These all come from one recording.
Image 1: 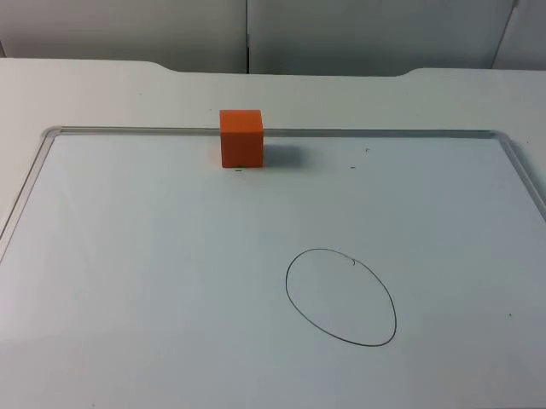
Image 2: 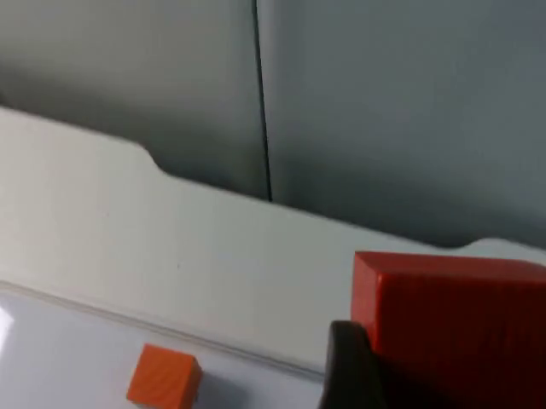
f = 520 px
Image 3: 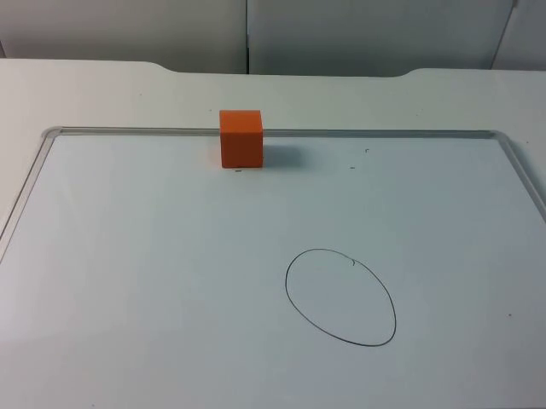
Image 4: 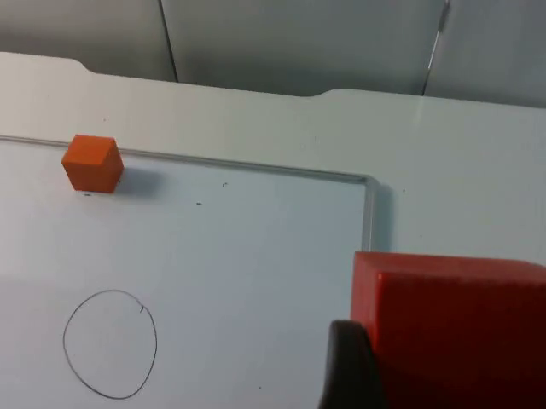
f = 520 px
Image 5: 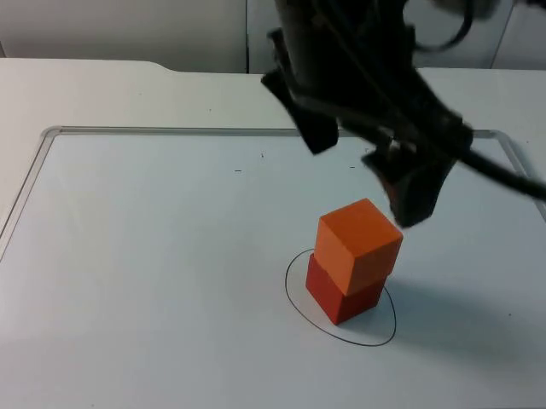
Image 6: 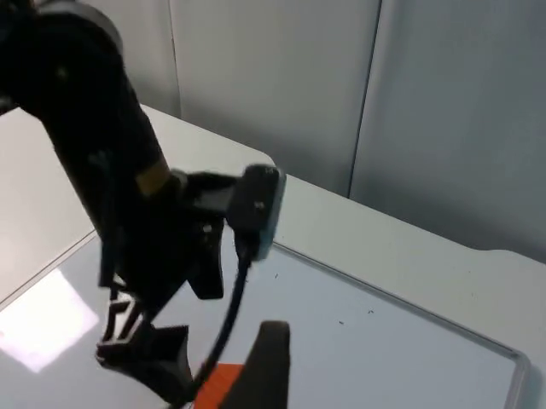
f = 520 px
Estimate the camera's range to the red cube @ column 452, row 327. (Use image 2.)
0.105 m
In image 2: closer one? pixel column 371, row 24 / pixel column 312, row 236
pixel column 371, row 24
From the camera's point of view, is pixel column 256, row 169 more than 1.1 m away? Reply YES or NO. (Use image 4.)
NO
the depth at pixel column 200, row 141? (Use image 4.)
0.712 m
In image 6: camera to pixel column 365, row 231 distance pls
0.789 m
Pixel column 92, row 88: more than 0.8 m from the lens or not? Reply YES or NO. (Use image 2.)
NO
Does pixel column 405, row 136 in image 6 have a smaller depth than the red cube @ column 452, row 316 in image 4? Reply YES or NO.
NO
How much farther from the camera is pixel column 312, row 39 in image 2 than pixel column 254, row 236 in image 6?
0.108 m
